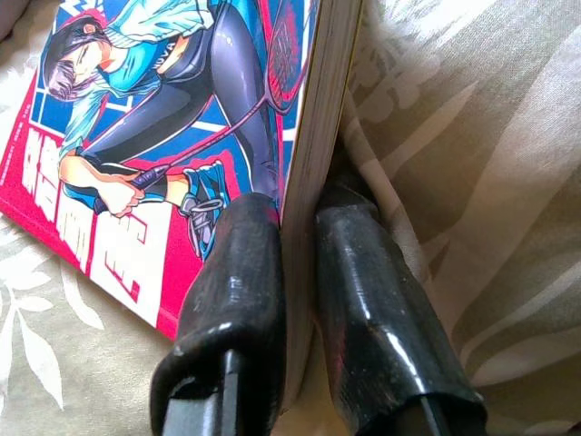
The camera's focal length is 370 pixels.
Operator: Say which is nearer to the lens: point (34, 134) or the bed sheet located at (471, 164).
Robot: The bed sheet located at (471, 164) is the nearer one.
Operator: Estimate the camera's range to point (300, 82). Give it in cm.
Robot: 8.7 centimeters, roughly.
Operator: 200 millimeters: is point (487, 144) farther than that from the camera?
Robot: No.
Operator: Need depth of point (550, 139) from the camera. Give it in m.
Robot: Depth: 0.079 meters.
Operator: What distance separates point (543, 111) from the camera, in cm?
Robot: Roughly 8.1 centimeters from the viewpoint.
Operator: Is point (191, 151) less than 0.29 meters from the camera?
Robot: Yes.
